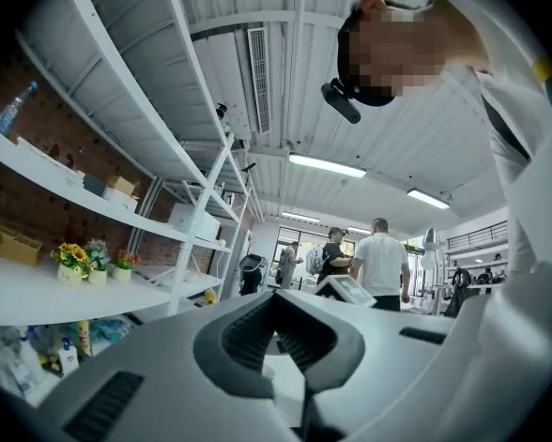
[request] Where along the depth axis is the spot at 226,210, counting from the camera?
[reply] 147.5 cm
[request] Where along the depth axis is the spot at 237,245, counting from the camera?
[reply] 271.6 cm
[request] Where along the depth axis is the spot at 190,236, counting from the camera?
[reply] 91.7 cm
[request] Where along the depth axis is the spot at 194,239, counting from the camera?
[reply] 98.4 cm
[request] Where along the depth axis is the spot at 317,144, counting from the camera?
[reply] 212.8 cm
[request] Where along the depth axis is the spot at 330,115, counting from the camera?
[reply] 159.4 cm
